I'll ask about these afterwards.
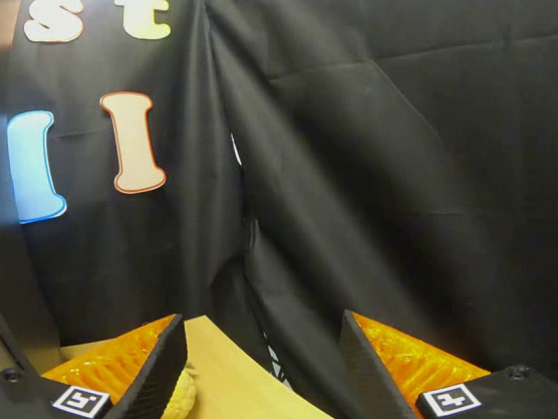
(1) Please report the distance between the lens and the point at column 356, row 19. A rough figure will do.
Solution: Somewhere near 582 millimeters.
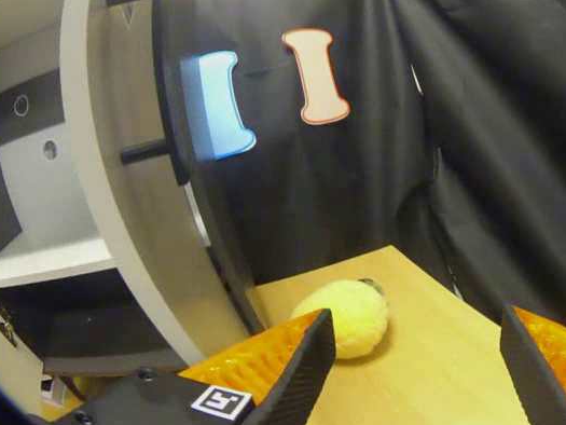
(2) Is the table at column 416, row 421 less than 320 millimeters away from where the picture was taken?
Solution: nope
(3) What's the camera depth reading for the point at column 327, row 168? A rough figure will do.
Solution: 917 millimeters.
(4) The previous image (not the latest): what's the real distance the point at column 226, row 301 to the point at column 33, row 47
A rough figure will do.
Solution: Roughly 1022 millimeters in a straight line.
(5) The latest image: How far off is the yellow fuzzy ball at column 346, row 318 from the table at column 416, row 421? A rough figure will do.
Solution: Approximately 226 millimeters.
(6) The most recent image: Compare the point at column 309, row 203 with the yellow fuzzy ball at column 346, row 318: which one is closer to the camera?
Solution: The yellow fuzzy ball at column 346, row 318 is the nearer one.
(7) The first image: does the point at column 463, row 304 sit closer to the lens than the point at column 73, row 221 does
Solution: yep
